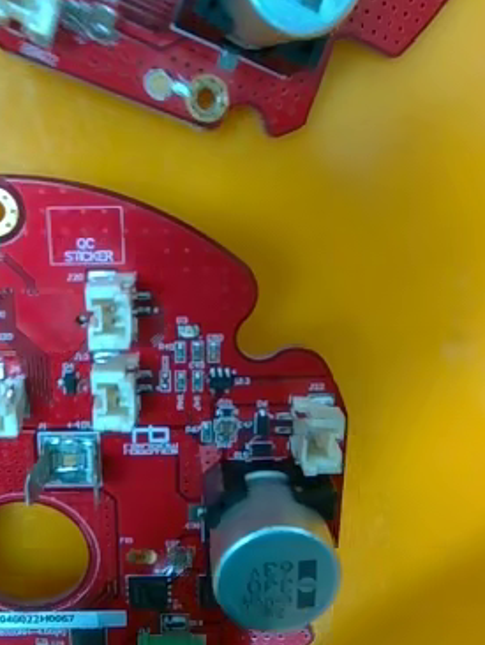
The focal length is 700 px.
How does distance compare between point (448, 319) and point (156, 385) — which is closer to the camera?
point (156, 385)

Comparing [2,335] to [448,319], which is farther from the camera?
[448,319]

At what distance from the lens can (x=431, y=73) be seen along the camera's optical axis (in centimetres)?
10.8

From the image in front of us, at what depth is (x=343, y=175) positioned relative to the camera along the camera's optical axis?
0.355 feet

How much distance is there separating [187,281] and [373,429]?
46 millimetres

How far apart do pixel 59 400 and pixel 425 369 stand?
0.061m

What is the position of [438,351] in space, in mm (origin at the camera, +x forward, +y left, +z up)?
(119, -32, -5)

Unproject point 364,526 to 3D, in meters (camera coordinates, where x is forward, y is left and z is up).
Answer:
(0.123, -0.021, -0.036)

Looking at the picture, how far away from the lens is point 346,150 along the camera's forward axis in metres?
0.108

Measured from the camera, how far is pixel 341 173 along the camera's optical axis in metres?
0.108

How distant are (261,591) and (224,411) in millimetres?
24

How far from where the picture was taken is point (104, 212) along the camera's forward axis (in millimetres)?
87

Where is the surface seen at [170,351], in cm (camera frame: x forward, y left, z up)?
(9.4, 1.0, -0.4)

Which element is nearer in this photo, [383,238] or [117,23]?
[117,23]

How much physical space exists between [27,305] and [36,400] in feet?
0.044

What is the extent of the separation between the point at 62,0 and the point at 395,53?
48 mm

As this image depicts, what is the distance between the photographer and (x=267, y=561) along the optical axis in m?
0.087

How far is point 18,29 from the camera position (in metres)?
0.084

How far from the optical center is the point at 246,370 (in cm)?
9.6

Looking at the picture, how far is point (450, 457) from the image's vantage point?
12.3cm
